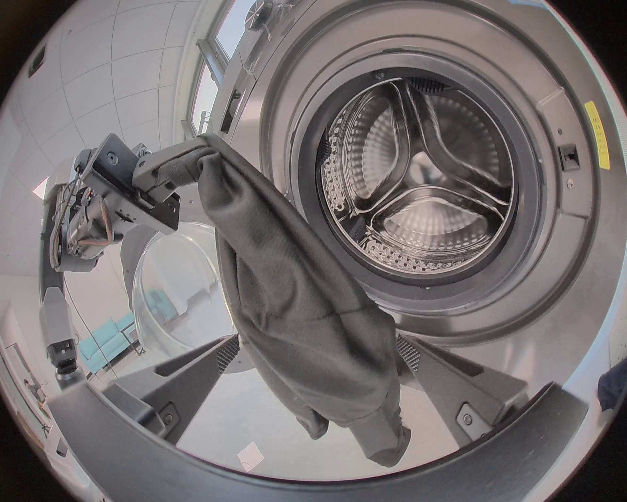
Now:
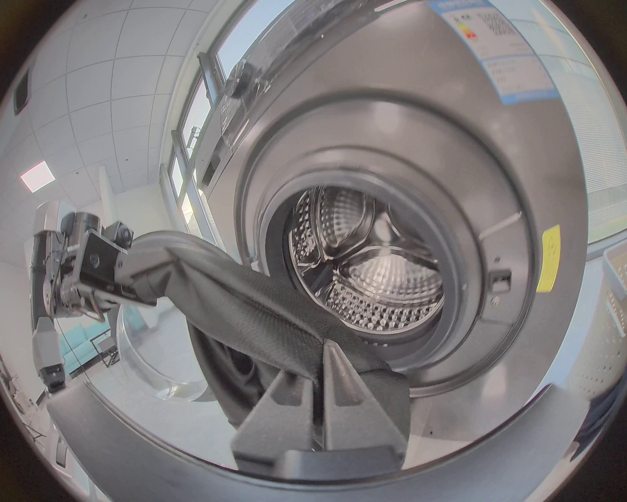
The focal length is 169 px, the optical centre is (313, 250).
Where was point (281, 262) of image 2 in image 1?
[315, 200]
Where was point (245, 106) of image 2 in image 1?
[268, 30]
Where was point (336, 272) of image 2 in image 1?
[369, 227]
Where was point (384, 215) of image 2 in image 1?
[419, 156]
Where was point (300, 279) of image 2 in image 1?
[336, 222]
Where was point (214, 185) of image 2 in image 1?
[236, 124]
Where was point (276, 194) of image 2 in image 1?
[310, 102]
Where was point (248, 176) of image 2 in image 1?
[275, 98]
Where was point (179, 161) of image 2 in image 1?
hidden
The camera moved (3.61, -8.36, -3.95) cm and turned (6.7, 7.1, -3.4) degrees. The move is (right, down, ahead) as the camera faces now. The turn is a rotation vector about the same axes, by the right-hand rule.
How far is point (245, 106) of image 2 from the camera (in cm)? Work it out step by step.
Match in image 1: (268, 30)
Lens distortion: too large to triangulate
Depth by eye ~ 18.0 cm
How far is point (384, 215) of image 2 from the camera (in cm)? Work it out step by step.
Match in image 1: (419, 156)
Lens distortion: too large to triangulate
Depth by eye ~ 41.9 cm
